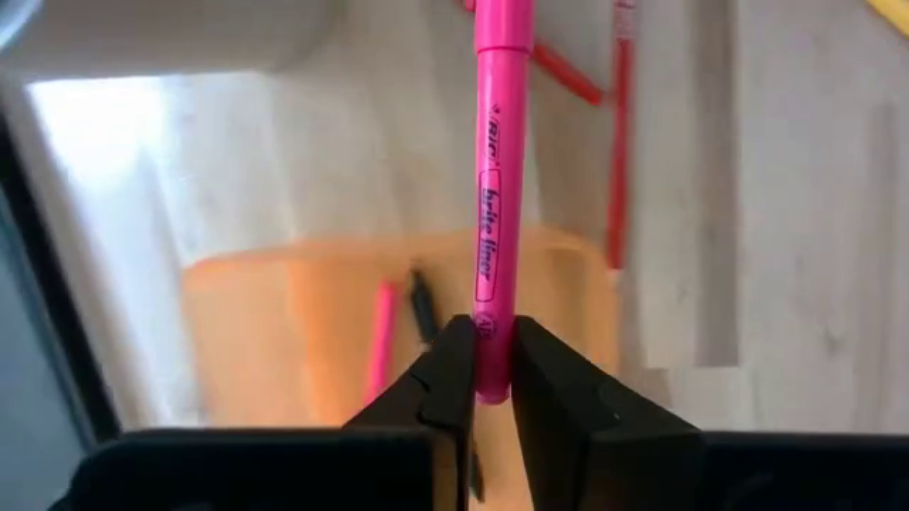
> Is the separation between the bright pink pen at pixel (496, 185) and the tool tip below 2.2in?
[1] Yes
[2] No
[1]
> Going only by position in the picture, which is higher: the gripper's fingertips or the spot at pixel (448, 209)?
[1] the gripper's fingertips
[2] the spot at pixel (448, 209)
[2]
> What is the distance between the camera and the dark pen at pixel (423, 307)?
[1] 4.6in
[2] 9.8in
[2]
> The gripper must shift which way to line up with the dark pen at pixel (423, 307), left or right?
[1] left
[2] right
[1]
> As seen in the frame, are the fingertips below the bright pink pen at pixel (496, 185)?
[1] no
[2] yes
[2]
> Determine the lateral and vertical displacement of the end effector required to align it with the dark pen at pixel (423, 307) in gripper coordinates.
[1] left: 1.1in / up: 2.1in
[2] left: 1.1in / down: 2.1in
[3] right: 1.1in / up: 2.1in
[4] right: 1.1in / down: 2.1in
[2]
